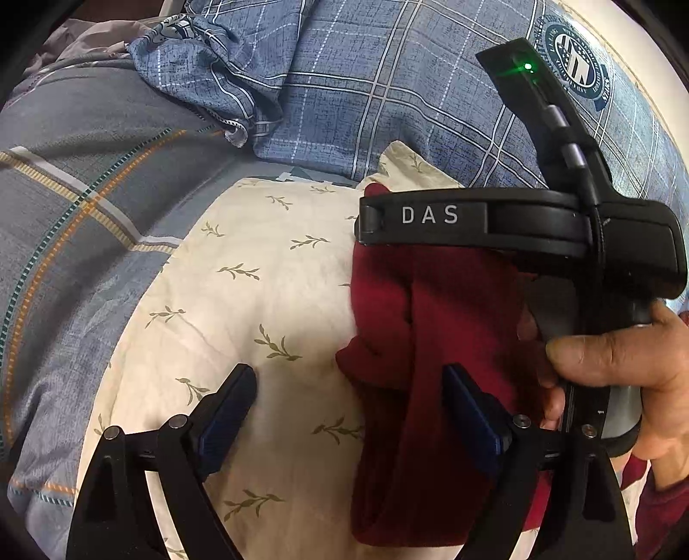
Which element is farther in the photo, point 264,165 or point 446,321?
point 264,165

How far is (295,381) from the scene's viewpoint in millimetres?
112

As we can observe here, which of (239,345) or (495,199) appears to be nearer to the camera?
(495,199)

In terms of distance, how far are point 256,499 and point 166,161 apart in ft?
0.770

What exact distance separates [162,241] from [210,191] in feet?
0.236

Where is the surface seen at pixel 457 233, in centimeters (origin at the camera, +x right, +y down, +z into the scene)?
(3.5, -1.9, 7.8)

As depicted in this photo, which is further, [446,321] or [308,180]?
[308,180]

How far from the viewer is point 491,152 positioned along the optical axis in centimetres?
23.6

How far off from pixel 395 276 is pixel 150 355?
0.441ft

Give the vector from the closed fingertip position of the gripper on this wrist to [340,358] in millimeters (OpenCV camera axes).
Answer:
(-2, -5, -11)

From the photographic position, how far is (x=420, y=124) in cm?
23.3

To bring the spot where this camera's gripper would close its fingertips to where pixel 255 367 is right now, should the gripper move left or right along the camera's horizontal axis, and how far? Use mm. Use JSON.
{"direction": "left", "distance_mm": 41}

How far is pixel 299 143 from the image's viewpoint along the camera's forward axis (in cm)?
27.1

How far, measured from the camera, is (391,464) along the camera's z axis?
89 mm

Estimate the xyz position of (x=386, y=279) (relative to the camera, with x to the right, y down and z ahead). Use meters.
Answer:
(0.021, -0.007, 0.141)

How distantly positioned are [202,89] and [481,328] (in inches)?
11.94

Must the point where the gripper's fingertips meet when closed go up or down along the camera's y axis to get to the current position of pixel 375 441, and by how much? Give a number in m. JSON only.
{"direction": "down", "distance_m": 0.027}

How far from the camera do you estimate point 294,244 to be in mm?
166

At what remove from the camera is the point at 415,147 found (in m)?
0.246

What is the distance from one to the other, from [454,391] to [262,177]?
25.0 cm

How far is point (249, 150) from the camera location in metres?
0.256

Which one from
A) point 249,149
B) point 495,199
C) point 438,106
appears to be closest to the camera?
point 495,199

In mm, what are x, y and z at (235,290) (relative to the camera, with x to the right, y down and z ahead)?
(-60, -1, 136)

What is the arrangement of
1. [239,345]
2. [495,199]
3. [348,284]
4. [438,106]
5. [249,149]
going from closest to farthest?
[495,199] < [239,345] < [348,284] < [438,106] < [249,149]

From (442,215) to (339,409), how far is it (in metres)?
0.087

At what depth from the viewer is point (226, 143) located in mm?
222

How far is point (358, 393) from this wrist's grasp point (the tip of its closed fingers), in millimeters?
21
